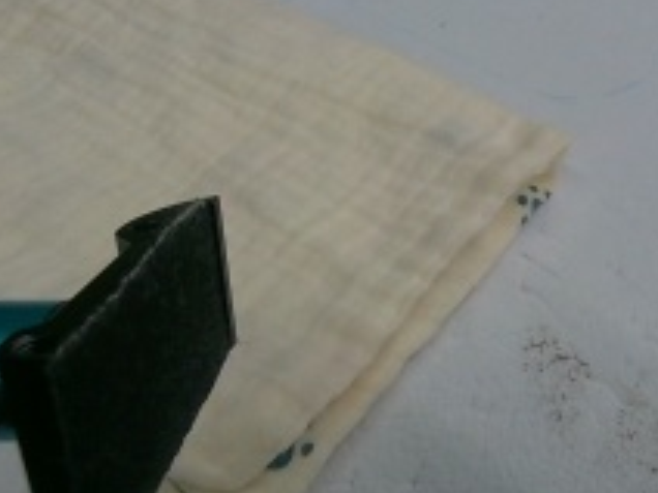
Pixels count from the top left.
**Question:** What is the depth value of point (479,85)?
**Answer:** 23.0 centimetres

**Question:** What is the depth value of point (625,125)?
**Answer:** 21.3 centimetres

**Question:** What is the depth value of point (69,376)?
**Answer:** 6.9 centimetres

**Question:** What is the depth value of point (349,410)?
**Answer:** 16.2 centimetres

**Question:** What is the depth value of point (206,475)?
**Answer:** 15.2 centimetres

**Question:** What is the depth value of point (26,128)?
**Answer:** 22.6 centimetres

